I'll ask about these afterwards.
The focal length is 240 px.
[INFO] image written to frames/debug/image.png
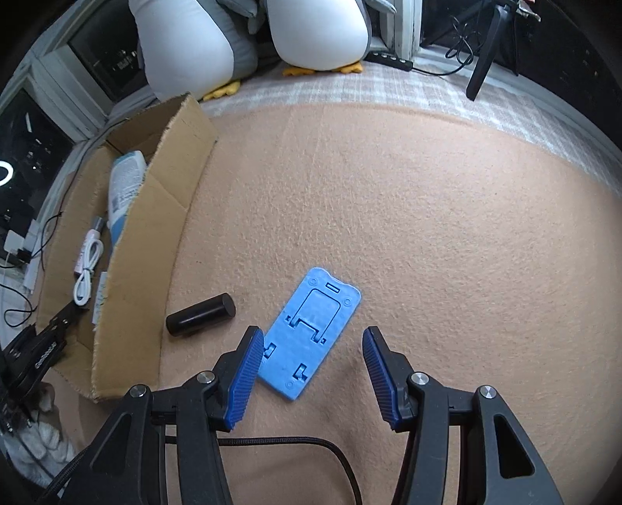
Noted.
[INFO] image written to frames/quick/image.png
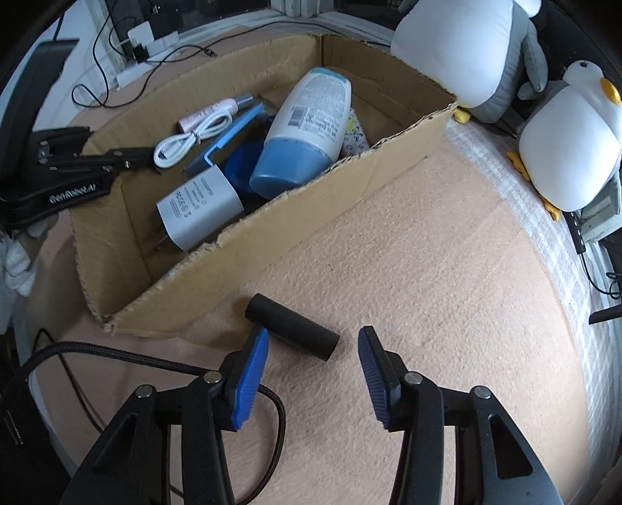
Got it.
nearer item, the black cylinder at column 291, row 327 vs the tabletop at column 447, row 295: black cylinder
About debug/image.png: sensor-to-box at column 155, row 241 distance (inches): 6
